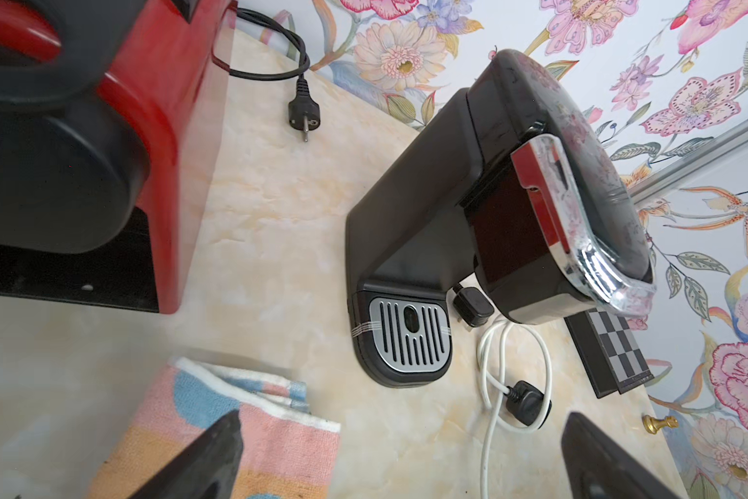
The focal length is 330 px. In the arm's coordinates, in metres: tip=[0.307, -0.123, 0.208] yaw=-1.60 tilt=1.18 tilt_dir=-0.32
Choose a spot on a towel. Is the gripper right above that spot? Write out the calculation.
Towel: at (290, 441)
Where the gripper would land: (254, 469)
Gap right in the picture ≈ 0.020 m
Gap up in the picture ≈ 0.016 m
Picture right, in the arm's axes = (cos(yaw), sin(yaw)) = (cos(-1.60), sin(-1.60)) = (-0.029, -1.000)
Picture up, in the arm's axes = (-sin(yaw), cos(yaw)) = (1.000, -0.029)
Move = gap right × picture right + gap up × picture up = 0.020 × (-0.029, -1.000) + 0.016 × (1.000, -0.029) = (0.015, -0.020) m
New position = tip + move = (0.307, -0.123) + (0.015, -0.020) = (0.322, -0.143) m
Distance to move = √(0.015² + (-0.020)²) = 0.025 m
Lined up (within 0.02 m)? 0.025 ≥ 0.02, so no
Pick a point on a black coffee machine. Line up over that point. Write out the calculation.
Black coffee machine: at (501, 198)
Where the gripper would land: (254, 469)
Gap right in the picture ≈ 0.084 m
Gap up in the picture ≈ 0.139 m
Picture right, in the arm's axes = (cos(yaw), sin(yaw)) = (cos(-1.60), sin(-1.60)) = (-0.029, -1.000)
Picture up, in the arm's axes = (-sin(yaw), cos(yaw)) = (1.000, -0.029)
Move = gap right × picture right + gap up × picture up = 0.084 × (-0.029, -1.000) + 0.139 × (1.000, -0.029) = (0.137, -0.088) m
New position = tip + move = (0.307, -0.123) + (0.137, -0.088) = (0.444, -0.211) m
Distance to move = √(0.137² + (-0.088)²) = 0.163 m
Lined up before the move (within 0.02 m)? 0.163 ≥ 0.02, so no
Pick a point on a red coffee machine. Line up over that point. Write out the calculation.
Red coffee machine: at (85, 54)
Where the gripper would land: (254, 469)
Gap right in the picture ≈ -0.107 m
Gap up in the picture ≈ 0.078 m
Picture right, in the arm's axes = (cos(yaw), sin(yaw)) = (cos(-1.60), sin(-1.60)) = (-0.029, -1.000)
Picture up, in the arm's axes = (-sin(yaw), cos(yaw)) = (1.000, -0.029)
Move = gap right × picture right + gap up × picture up = -0.107 × (-0.029, -1.000) + 0.078 × (1.000, -0.029) = (0.081, 0.105) m
New position = tip + move = (0.307, -0.123) + (0.081, 0.105) = (0.388, -0.018) m
Distance to move = √(0.081² + 0.105²) = 0.133 m
Lined up before the move (within 0.02 m)? 0.133 ≥ 0.02, so no
